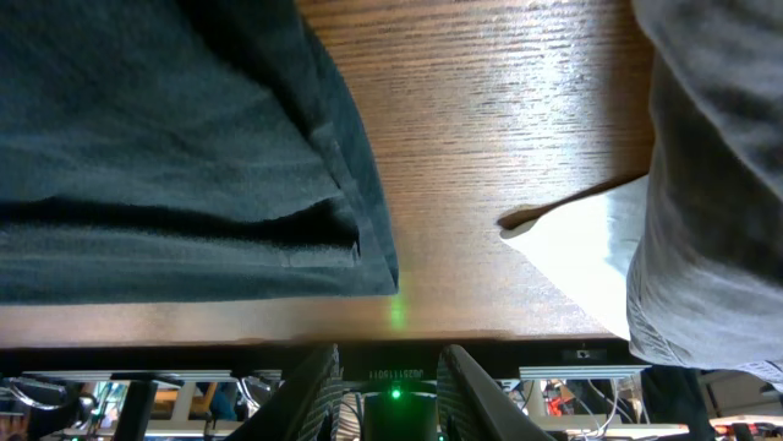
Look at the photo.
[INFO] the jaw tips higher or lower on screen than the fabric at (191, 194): lower
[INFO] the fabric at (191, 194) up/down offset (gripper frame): 1.0 inches up
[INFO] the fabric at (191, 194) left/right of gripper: left
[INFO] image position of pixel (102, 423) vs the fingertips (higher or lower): lower
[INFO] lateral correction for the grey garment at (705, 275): right
